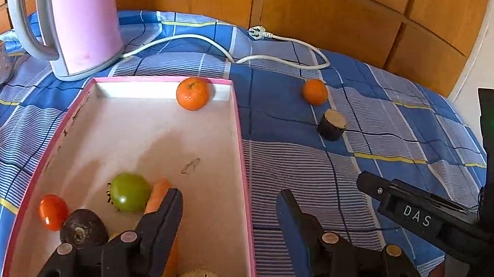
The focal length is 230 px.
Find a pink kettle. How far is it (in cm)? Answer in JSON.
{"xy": [78, 4], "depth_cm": 22.5}
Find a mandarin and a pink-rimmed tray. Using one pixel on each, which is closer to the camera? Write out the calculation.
Mandarin: pixel (193, 93), depth ≈ 24.1 cm
Pink-rimmed tray: pixel (240, 173), depth ≈ 17.9 cm
Compare the depths: 17.9 < 24.1
Answer: pink-rimmed tray
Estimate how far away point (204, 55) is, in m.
0.330
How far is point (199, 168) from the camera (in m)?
0.207
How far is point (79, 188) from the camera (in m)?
0.171
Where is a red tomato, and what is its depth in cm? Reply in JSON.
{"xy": [53, 211], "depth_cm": 12.9}
